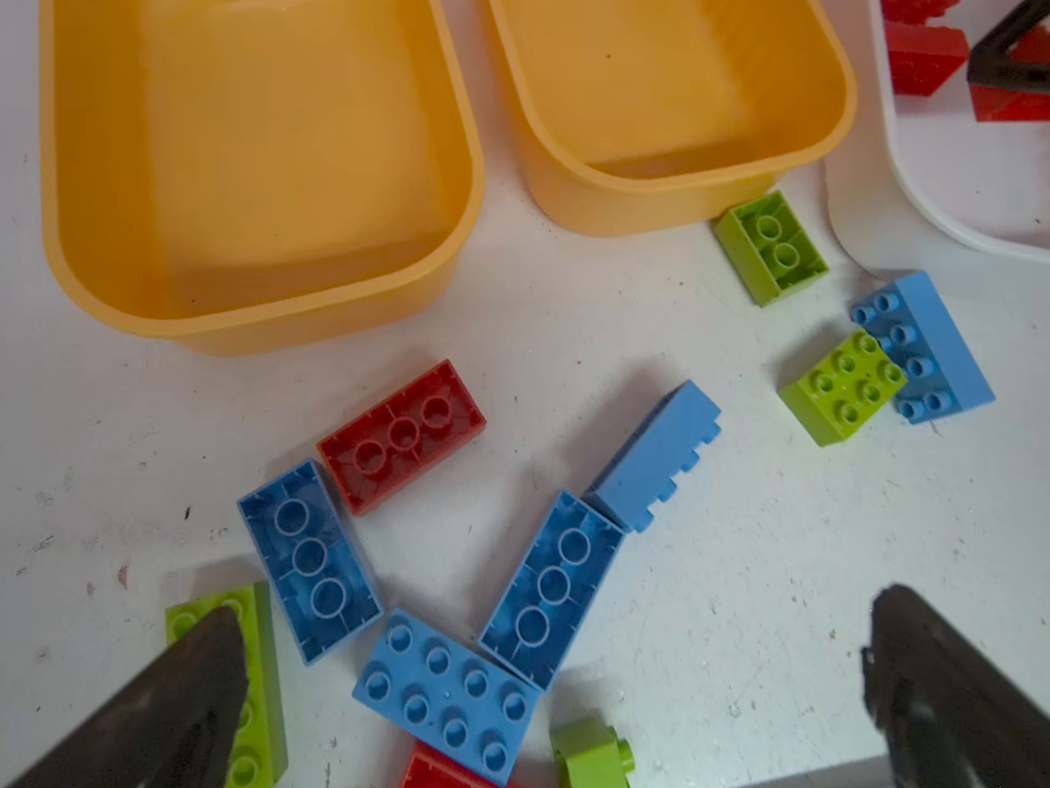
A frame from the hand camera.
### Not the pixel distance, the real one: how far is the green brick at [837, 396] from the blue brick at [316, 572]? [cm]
23.9 centimeters

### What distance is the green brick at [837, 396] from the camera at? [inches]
10.2 inches

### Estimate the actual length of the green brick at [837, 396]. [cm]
5.2 centimeters

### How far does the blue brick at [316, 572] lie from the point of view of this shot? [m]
0.213 meters

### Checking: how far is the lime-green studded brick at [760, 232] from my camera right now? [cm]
28.1 centimeters

